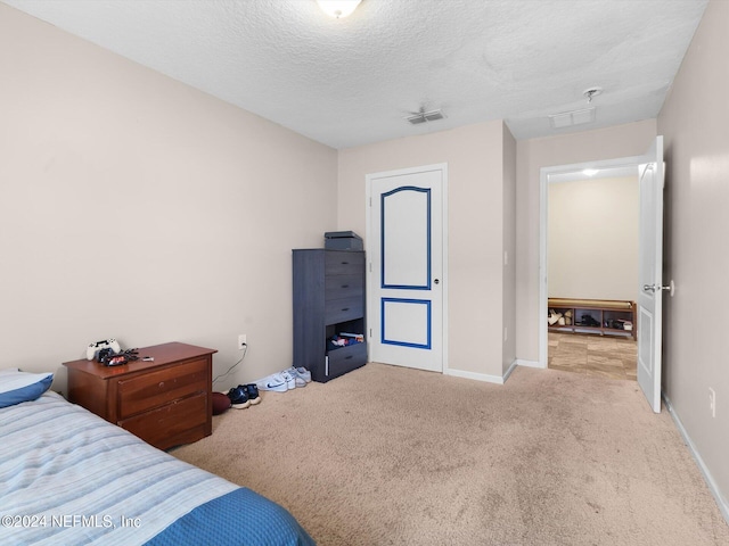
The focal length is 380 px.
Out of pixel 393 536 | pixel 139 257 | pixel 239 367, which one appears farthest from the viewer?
pixel 239 367

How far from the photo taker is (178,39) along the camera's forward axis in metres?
2.27

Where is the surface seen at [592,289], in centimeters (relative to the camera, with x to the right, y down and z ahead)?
(374, 27, 627)

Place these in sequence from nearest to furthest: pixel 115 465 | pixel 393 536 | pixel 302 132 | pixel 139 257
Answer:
1. pixel 115 465
2. pixel 393 536
3. pixel 139 257
4. pixel 302 132

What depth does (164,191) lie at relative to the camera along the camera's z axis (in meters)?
2.70

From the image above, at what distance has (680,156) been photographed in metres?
2.61

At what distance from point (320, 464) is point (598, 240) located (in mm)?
5954

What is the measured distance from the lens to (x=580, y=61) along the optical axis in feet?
8.29

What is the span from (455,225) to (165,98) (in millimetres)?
2657

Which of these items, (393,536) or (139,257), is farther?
(139,257)

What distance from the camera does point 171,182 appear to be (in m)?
2.75

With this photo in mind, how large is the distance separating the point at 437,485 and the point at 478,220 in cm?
245

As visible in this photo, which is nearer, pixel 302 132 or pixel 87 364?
pixel 87 364

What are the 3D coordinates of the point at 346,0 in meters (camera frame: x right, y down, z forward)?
(-0.08, -1.30, 1.83)

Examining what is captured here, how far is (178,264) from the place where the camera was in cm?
279

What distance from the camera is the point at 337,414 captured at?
2840 mm

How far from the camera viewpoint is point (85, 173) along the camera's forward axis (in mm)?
2283

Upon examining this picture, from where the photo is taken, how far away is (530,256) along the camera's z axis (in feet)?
13.5

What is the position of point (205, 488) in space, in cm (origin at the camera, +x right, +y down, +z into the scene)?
(-42, 58, 102)

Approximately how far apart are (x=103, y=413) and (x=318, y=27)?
2352 mm

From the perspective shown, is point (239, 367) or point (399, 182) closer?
point (239, 367)

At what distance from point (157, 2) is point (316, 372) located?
116 inches

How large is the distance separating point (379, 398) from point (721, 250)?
7.77 feet
